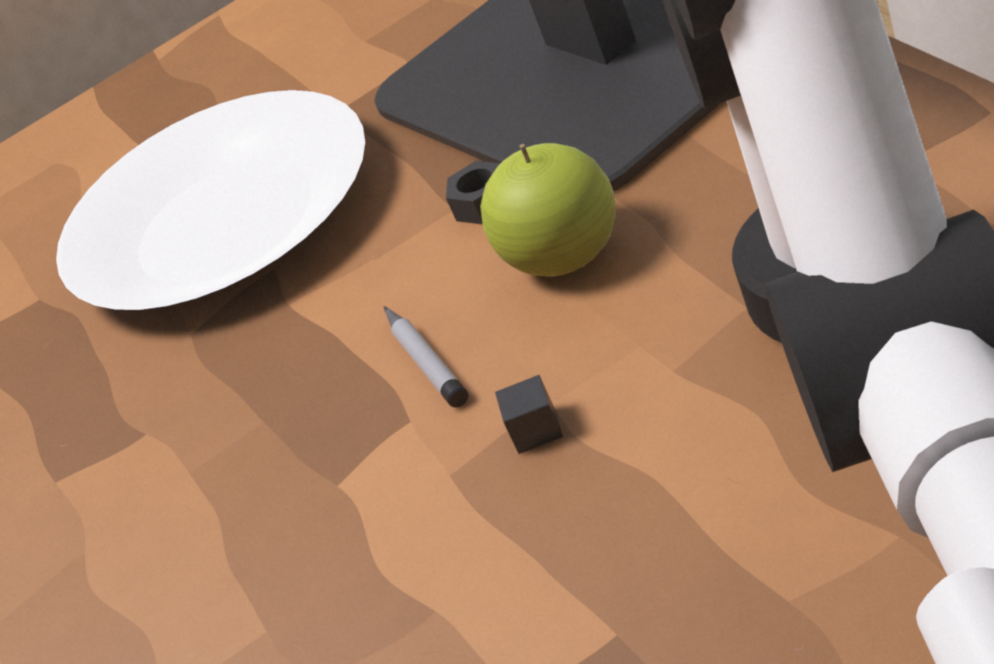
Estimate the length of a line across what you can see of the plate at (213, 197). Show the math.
True size ≈ 19.6 cm
Edge pixels: (59, 275), (361, 124)
Size in pixels = √((361 - 59)² + (275 - 124)²) = 338 px
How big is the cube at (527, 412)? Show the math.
True size ≈ 3.0 cm
Edge pixels: (516, 384), (540, 444)
Size in pixels = √((540 - 516)² + (444 - 384)²) = 65 px
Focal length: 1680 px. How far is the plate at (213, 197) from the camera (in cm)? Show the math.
Depth = focal length × true size / size in pixels = 1680 × 19.6 / 338 = 97.4 cm
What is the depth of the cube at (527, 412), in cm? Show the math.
Depth = focal length × true size / size in pixels = 1680 × 3.0 / 65 = 77.5 cm
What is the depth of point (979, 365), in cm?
52.5
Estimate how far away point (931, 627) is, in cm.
44.9
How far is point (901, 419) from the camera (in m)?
0.521
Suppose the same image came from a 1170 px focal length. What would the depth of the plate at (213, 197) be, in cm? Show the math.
Depth = focal length × true size / size in pixels = 1170 × 19.6 / 338 = 67.8 cm
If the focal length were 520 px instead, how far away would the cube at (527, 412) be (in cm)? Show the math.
Depth = focal length × true size / size in pixels = 520 × 3.0 / 65 = 24.0 cm
